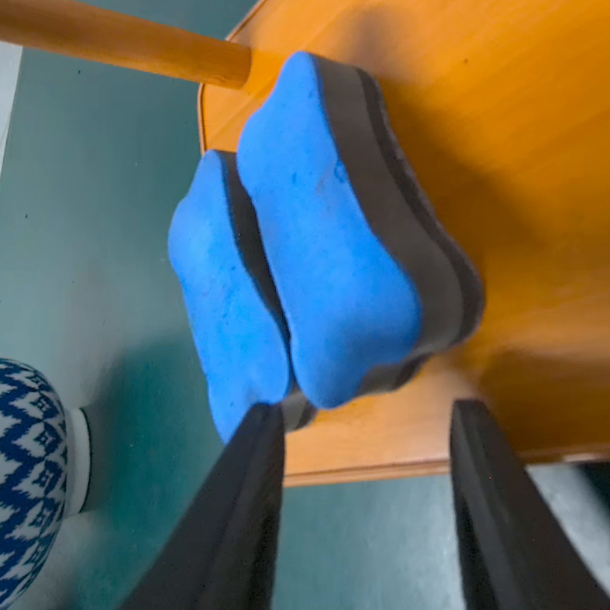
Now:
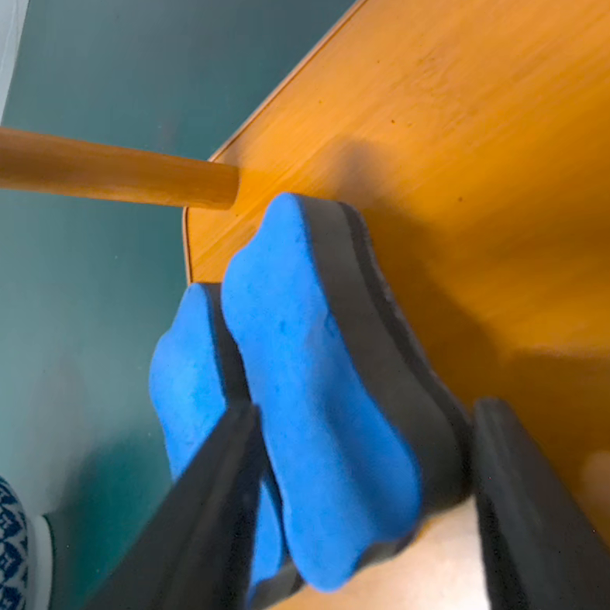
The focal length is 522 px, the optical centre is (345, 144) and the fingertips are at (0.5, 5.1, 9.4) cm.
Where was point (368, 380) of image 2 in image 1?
[374, 221]
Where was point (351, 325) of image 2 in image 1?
[360, 173]
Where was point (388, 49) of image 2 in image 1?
out of view
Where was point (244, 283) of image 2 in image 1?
[258, 141]
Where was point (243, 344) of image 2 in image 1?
[257, 198]
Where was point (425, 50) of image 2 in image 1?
out of view
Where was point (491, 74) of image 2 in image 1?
out of view
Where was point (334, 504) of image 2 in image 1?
[338, 333]
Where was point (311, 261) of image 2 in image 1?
[324, 114]
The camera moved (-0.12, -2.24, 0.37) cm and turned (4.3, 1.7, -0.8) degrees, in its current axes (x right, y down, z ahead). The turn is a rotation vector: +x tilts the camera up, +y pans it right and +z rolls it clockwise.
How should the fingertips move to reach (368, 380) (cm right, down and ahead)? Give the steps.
Same point in image 1: (374, 221)
Lens distortion: small, but non-square pixels can throw off triangulation
Depth: about 10.1 cm
Right of the camera: about 0.4 cm
Down from the camera: about 4.3 cm
Offset = (right, down, depth) - fingertips = (0.4, 4.3, 10.1) - (0.5, 5.1, 9.4) = (-0.1, -0.8, 0.7) cm
Is that point where the fingertips would close? maybe
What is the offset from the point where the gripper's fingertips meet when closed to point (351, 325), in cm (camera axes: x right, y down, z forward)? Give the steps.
Same point in image 1: (360, 173)
Lens distortion: small, but non-square pixels can throw off triangulation
Depth: about 10.9 cm
Right of the camera: about 0.1 cm
Down from the camera: about 3.5 cm
Offset = (right, down, depth) - fingertips = (0.1, 3.5, 10.9) - (0.5, 5.1, 9.4) = (-0.4, -1.6, 1.5) cm
Is that point where the fingertips would close? no
